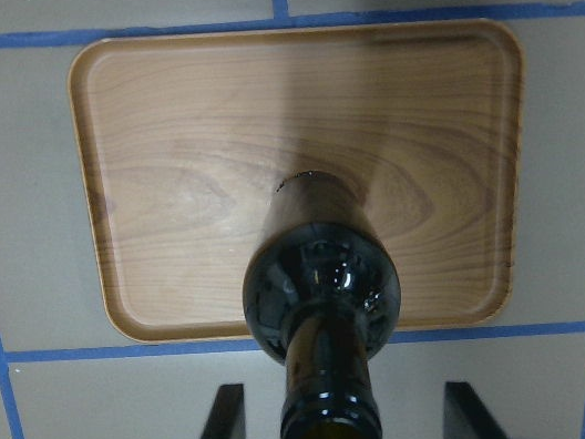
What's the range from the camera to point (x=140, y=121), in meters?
0.364 meters
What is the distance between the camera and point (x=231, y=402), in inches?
5.6 inches
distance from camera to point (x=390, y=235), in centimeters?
38.5 centimeters
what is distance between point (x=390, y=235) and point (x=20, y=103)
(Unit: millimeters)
281 millimeters
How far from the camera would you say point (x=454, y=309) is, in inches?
15.8 inches
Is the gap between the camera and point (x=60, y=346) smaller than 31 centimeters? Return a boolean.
false
